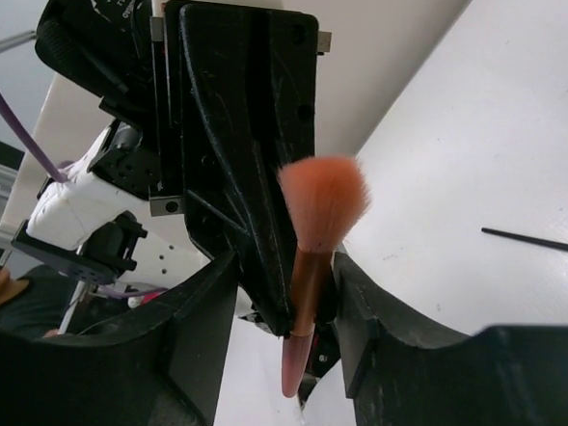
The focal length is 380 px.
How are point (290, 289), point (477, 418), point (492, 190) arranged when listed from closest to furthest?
point (477, 418)
point (290, 289)
point (492, 190)

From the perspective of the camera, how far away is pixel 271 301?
13.4 centimetres

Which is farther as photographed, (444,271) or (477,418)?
(444,271)

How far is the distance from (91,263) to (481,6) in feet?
2.370

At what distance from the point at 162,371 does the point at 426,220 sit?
532 mm

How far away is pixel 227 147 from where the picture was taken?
0.141 meters

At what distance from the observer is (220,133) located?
0.141m

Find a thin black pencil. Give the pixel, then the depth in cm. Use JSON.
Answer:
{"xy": [542, 243], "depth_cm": 38.9}

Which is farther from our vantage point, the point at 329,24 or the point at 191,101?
the point at 329,24

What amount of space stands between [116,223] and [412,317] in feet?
1.521

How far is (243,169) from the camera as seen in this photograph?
5.51 inches

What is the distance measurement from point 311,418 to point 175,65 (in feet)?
1.926

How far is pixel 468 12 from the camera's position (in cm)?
65.3

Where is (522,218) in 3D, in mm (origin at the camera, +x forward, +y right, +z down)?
(423, 275, 6)

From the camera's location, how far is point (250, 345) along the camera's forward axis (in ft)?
2.797

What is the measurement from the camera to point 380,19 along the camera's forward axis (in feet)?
2.318

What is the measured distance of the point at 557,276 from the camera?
1.206 feet

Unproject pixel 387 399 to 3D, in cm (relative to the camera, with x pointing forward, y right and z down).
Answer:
(6.2, 1.7, 3.1)
